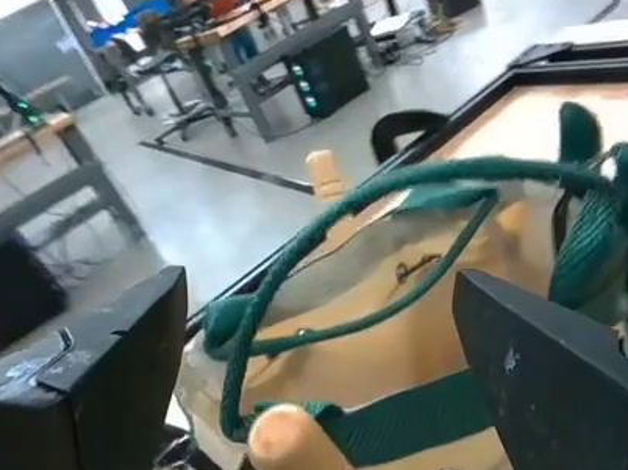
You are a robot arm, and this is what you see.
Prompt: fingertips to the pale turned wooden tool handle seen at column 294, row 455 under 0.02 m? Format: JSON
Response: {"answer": false}

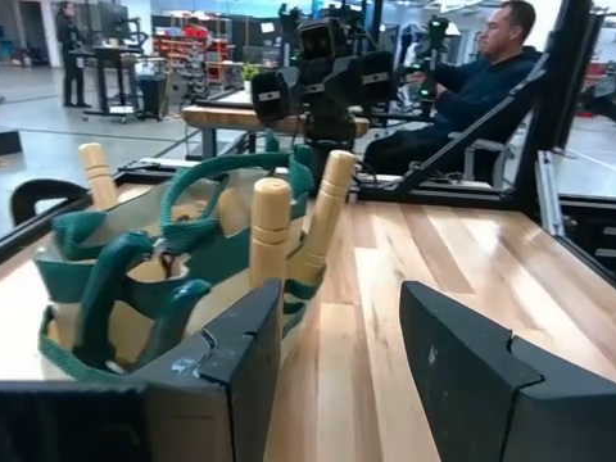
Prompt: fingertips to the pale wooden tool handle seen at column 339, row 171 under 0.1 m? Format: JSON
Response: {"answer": false}

